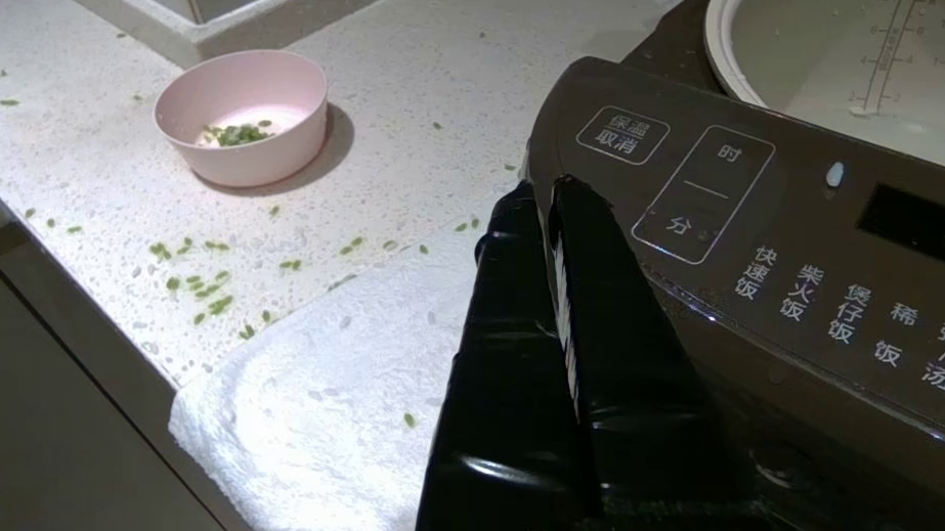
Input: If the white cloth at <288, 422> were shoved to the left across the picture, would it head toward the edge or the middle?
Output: the edge
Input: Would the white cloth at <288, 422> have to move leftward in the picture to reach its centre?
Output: no
